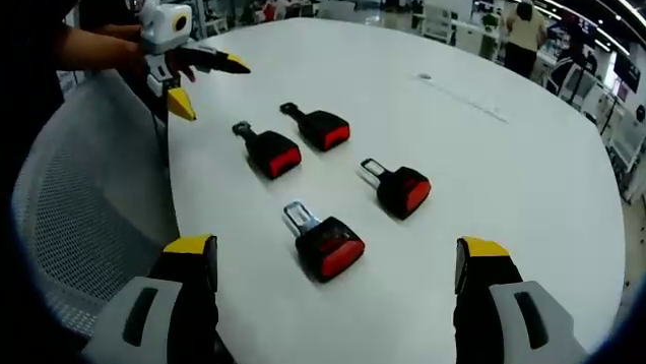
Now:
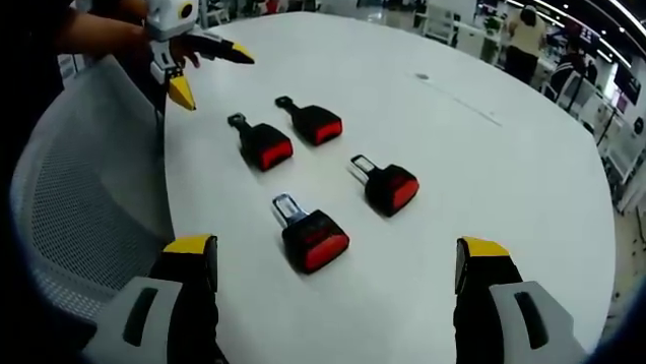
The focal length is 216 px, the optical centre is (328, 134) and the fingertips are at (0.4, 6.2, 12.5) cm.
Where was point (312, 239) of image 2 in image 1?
[327, 247]
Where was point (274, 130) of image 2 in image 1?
[281, 137]
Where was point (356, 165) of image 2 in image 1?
[366, 169]
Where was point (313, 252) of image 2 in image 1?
[328, 260]
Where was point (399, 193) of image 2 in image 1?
[412, 195]
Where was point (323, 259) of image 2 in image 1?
[339, 267]
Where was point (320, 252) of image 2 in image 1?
[335, 260]
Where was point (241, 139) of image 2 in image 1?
[247, 148]
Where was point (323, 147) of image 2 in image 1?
[331, 153]
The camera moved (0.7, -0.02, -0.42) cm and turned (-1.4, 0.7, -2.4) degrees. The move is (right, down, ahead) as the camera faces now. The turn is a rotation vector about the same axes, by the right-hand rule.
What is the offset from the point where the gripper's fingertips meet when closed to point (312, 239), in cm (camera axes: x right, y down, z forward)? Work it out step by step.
Match in image 1: (327, 247)
Lens distortion: small
Corrected for the turn = (327, 247) rotated by (1.4, -0.7, 2.4) degrees = (320, 240)
Shift in x = 320 - 312 = 8 px, too small to triangulate
Depth ≈ 17.2 cm
Right of the camera ≈ -1.4 cm
Down from the camera ≈ 9.1 cm
Offset = (right, down, depth) - fingertips = (-1.4, 9.1, 17.2) - (0.4, 6.2, 12.5) = (-1.8, 2.9, 4.7) cm
Between the fingers? no
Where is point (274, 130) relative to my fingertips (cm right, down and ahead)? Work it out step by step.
Match in image 1: (281, 137)
Lens distortion: small
Corrected for the turn = (281, 137) rotated by (1.4, -0.7, 2.4) degrees = (278, 130)
Shift in x = 278 - 274 = 4 px, too small to triangulate
Depth ≈ 29.1 cm
Right of the camera ≈ -7.5 cm
Down from the camera ≈ -0.5 cm
Offset = (right, down, depth) - fingertips = (-7.5, -0.5, 29.1) - (0.4, 6.2, 12.5) = (-7.9, -6.7, 16.6) cm
Between the fingers? no
